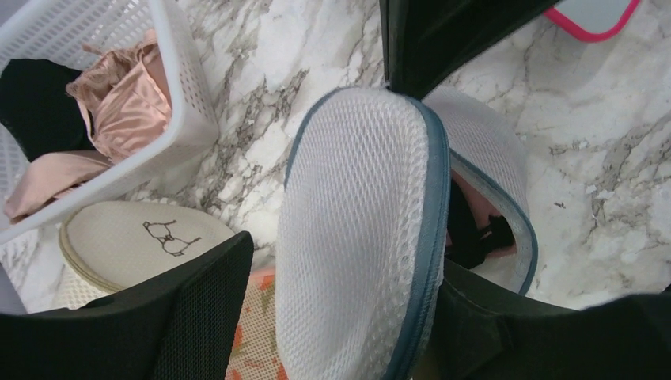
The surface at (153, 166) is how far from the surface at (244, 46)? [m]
0.181m
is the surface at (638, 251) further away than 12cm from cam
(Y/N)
Y
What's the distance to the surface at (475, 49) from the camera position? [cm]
13.6cm
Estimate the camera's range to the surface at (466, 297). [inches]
3.0in
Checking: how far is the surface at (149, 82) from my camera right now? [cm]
40.3cm
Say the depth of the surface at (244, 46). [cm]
42.0cm
